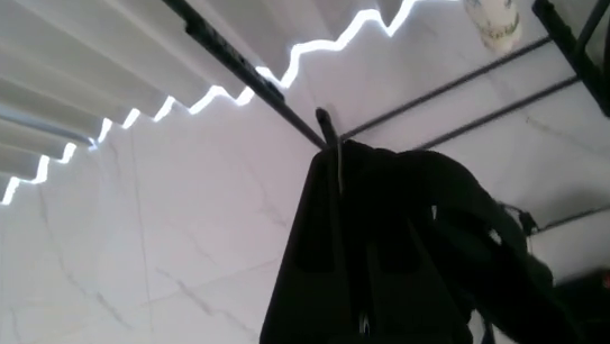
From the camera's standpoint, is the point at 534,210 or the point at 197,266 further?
the point at 197,266

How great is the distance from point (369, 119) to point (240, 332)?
81.4 cm

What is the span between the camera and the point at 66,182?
166.2cm

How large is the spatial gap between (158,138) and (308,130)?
2.807 feet

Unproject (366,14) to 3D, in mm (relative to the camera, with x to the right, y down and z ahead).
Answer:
(220, -562, 1295)

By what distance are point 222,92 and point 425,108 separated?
77.0 centimetres

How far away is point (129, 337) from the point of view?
1.374m

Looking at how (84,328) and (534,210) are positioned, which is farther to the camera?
(84,328)

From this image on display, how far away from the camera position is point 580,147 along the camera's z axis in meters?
0.961

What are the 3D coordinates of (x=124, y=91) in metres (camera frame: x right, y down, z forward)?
(-0.734, -0.326, 1.493)

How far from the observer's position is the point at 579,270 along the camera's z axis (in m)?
0.694

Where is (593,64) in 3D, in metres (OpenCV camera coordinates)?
(0.785, -0.292, 0.975)

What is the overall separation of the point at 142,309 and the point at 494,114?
1.383m

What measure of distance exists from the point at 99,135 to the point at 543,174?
1705mm

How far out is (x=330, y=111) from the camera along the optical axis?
1.259m

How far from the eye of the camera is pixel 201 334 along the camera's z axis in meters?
1.266

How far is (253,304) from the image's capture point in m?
1.217

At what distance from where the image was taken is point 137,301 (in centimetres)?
139.3

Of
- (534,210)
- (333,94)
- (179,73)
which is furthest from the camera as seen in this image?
(179,73)

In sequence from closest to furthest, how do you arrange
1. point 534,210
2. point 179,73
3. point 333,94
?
1. point 534,210
2. point 333,94
3. point 179,73

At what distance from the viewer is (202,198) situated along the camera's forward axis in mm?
1375

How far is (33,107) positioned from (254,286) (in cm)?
109.3

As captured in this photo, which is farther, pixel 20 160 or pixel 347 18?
pixel 20 160
